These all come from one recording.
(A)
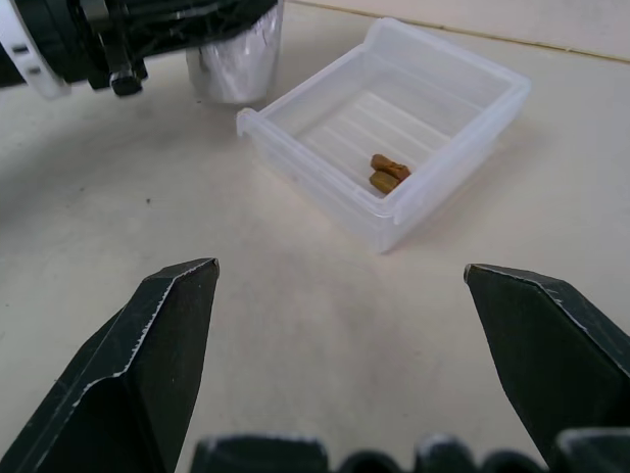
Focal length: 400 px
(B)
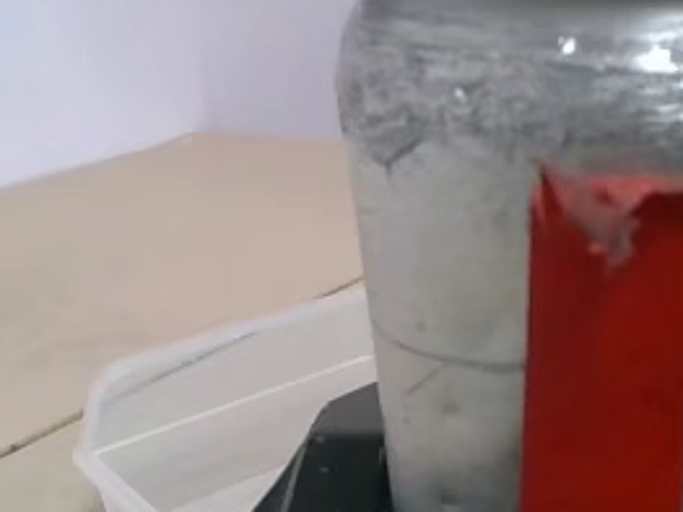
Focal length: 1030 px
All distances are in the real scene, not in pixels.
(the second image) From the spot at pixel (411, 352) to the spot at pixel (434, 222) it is 1 centimetre.
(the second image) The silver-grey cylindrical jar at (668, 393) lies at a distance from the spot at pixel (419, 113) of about 2 centimetres.
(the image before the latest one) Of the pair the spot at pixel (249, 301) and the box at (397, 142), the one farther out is the box at (397, 142).
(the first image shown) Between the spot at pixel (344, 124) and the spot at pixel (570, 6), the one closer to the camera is the spot at pixel (344, 124).
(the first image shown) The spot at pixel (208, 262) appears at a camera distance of 10 centimetres.
